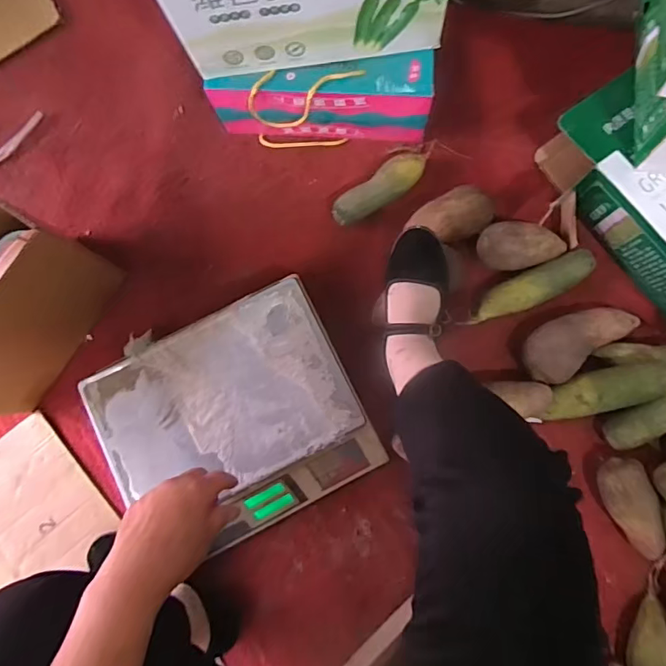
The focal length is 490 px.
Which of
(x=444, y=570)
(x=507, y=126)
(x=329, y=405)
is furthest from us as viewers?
(x=507, y=126)

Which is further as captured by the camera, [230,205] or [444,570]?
[230,205]

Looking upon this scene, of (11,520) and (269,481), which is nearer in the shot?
(269,481)

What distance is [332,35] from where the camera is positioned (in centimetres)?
63.5

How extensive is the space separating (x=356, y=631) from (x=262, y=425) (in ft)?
1.13

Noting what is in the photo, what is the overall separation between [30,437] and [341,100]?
702 millimetres

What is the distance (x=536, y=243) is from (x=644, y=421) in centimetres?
29.8

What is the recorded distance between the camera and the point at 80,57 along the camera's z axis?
35.67 inches

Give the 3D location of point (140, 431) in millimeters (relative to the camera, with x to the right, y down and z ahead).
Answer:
(-260, 129, 703)

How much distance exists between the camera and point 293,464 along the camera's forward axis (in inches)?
27.14

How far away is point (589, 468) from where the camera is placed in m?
0.74

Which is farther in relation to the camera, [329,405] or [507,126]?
[507,126]

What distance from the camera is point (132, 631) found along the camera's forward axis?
36.7 cm

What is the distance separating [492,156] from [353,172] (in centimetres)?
23.4

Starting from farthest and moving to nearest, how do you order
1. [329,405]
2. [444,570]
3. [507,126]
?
[507,126], [329,405], [444,570]

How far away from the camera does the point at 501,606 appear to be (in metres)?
0.36

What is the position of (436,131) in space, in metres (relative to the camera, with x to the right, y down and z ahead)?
(0.173, -0.338, 0.778)

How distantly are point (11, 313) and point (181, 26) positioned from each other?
0.42 meters

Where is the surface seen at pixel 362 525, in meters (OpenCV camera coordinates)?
(0.047, 0.286, 0.773)

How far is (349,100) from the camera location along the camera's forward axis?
27.78 inches

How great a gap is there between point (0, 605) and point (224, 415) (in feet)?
1.07

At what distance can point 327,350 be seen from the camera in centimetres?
69.7

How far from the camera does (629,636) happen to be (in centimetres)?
72.2
